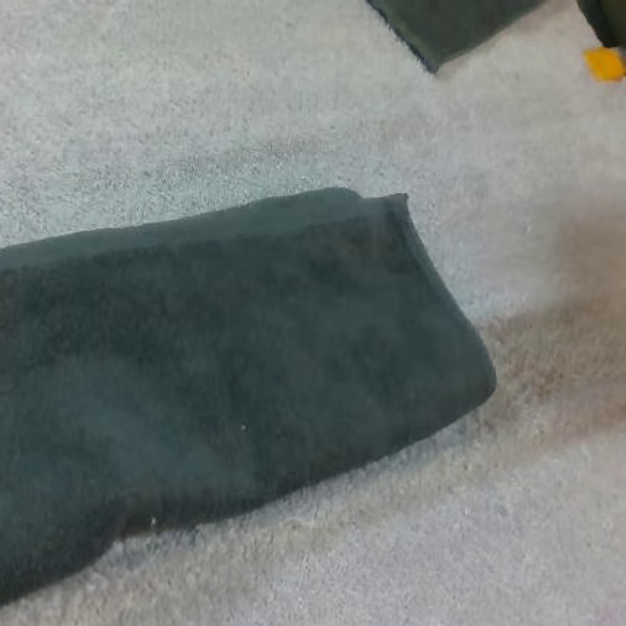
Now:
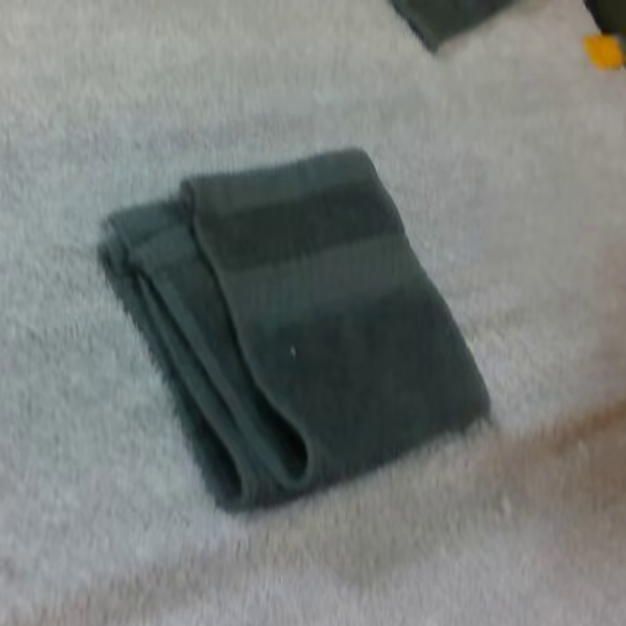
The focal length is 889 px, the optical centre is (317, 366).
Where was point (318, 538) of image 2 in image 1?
[323, 541]
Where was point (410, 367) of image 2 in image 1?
[411, 376]
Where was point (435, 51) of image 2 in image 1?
[435, 72]
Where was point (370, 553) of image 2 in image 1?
[374, 554]
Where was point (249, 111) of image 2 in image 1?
[253, 137]
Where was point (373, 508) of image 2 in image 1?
[377, 511]
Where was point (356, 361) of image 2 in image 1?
[358, 372]
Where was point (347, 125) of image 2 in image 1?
[348, 145]
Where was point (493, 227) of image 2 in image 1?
[494, 238]
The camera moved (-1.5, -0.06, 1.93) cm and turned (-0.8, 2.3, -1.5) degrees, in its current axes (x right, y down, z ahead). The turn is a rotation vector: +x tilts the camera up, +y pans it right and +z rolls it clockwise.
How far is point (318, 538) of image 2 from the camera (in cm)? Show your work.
Same point in image 1: (323, 541)
Lens distortion: small
With the camera's turn undone = (323, 541) rotated by (0.8, -2.3, 1.5) degrees = (283, 528)
Parallax in x = 283 - 318 = -35 px
Pixels from centre = 283 - 317 = -34 px
Depth = (focal length · move right - pixels from centre · move ahead) / parallax = (889 · (-1.5) - (-34) · 1.93) / (-35) = (-1333.5 - (-65.62)) / (-35) = -1267.88 / (-35) = 36.2 cm
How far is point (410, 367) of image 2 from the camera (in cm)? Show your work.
Same point in image 1: (411, 376)
Lens distortion: small
With the camera's turn undone = (411, 376) rotated by (0.8, -2.3, 1.5) degrees = (375, 366)
Parallax in x = 375 - 410 = -35 px
Pixels from centre = 375 - 317 = 58 px
Depth = (focal length · move right - pixels from centre · move ahead) / parallax = (889 · (-1.5) - 58 · 1.93) / (-35) = (-1333.5 - 111.94) / (-35) = -1445.44 / (-35) = 41.3 cm
